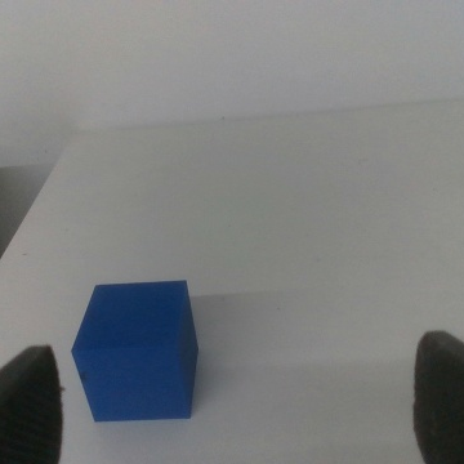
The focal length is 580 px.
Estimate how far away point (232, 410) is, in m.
0.286
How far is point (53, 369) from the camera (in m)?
0.115
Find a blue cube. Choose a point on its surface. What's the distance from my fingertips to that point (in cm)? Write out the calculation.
Where the fingertips would meet: at (244, 383), depth ≈ 11.9 cm
Blue cube: at (137, 351), depth ≈ 25.3 cm
Forward = object depth − fingertip depth = 25.3 − 11.9 = 13.4 cm
Right of the fingertips ≈ -4.2 cm
Down from the fingertips ≈ 2.1 cm
Distance = √(forward² + right² + down²) = √(13.4² + (-4.2)² + 2.1²) = 14.2 cm
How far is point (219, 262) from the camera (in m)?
0.393
